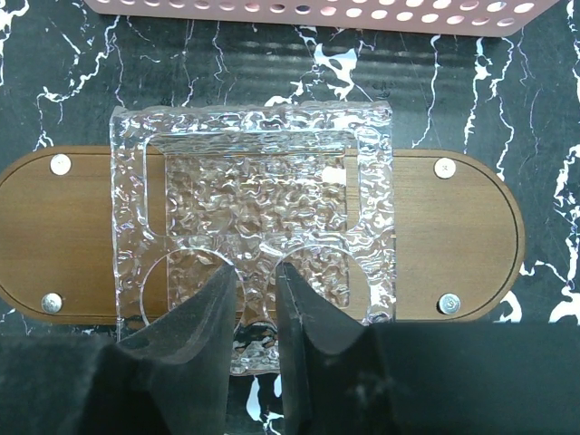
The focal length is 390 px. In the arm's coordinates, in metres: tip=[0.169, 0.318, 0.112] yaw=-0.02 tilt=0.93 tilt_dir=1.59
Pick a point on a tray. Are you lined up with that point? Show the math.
Tray: at (21, 231)
Going straight down, the gripper lands at: (240, 267)
Gap right in the image ≈ -0.129 m
Gap up in the image ≈ 0.016 m
Image right, in the arm's axes = (cos(yaw), sin(yaw)) = (cos(-0.02), sin(-0.02)) = (1.000, -0.020)
Image up, in the arm's axes = (-sin(yaw), cos(yaw)) = (0.020, 1.000)
Move = gap right × image right + gap up × image up = -0.129 × (1.000, -0.020) + 0.016 × (0.020, 1.000) = (-0.129, 0.019) m
Target = tip + move = (0.169, 0.318) + (-0.129, 0.019) = (0.040, 0.337) m
Distance to move = √((-0.129)² + 0.019²) = 0.130 m
Lined up (within 0.02 m)? 0.130 ≥ 0.02, so no
